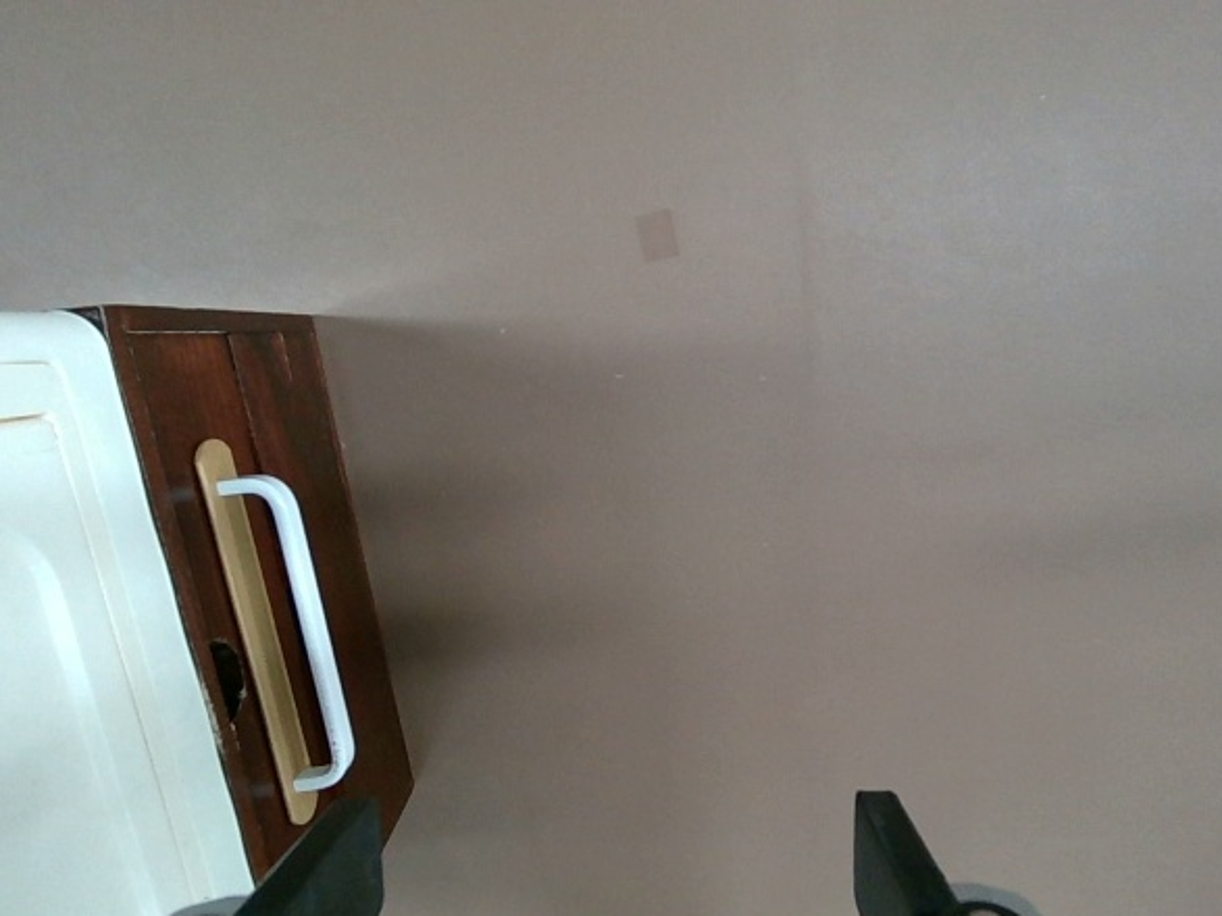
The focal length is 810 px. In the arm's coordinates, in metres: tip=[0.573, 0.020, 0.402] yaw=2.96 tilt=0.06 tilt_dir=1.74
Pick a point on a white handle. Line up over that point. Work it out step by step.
White handle: at (265, 488)
Where the gripper would land: (638, 460)
Gap right in the image ~ -0.180 m
Gap up in the image ~ 0.014 m (measured parallel to the ground, though from here the point appears below the landing spot)
Image right, in the arm's axes = (cos(yaw), sin(yaw)) = (cos(2.96), sin(2.96)) = (-0.984, 0.181)
Image up, in the arm's axes = (-sin(yaw), cos(yaw)) = (-0.181, -0.984)
Move = gap right * image right + gap up * image up = -0.180 * (-0.984, 0.181) + 0.014 * (-0.181, -0.984) = (0.175, -0.046) m
Target = tip + move = (0.573, 0.020) + (0.175, -0.046) = (0.748, -0.026) m
Distance to move = sqrt(0.175**2 + (-0.046)**2) = 0.181 m
Lined up already (within 0.02 m)? 0.181 >= 0.02, so no
